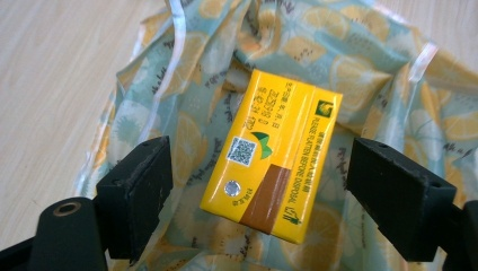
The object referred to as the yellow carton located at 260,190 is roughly 63 mm long.
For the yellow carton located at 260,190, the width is 39 mm.
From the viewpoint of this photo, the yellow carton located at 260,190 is 93 mm away.
